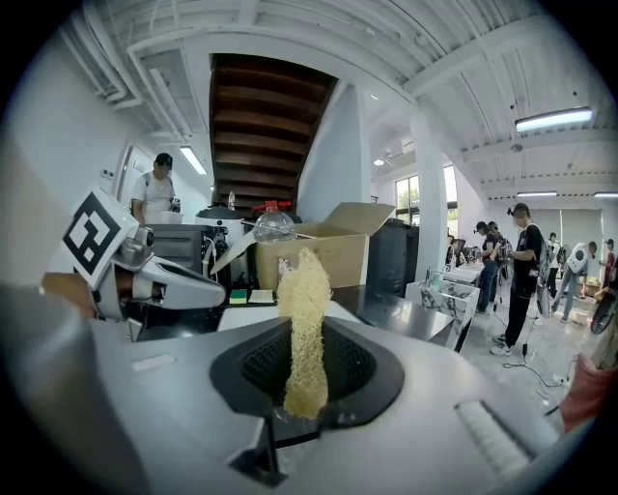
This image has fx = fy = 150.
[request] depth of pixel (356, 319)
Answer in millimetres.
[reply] Estimated at 451 millimetres.
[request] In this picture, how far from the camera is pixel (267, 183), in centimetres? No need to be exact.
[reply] That's 208 centimetres.
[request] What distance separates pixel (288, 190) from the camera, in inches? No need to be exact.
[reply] It's about 94 inches away.
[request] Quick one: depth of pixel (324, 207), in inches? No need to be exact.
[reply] Its depth is about 61 inches.
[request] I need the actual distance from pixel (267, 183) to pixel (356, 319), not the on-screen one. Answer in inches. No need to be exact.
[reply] 86 inches
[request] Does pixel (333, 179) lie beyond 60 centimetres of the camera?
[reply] yes
